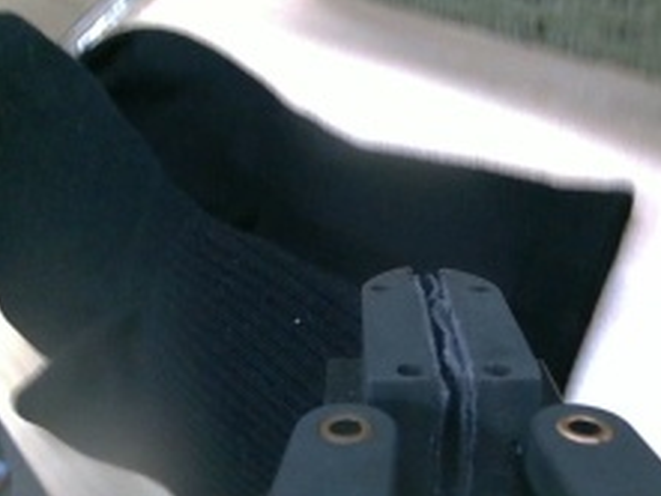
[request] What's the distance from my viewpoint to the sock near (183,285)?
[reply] 0.177 m.
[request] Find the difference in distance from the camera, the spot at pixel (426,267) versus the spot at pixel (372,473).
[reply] 0.119 m.
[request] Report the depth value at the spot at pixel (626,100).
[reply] 0.185 m.
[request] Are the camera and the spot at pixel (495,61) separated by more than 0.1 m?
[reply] Yes.
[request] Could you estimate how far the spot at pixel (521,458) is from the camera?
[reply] 0.074 m.
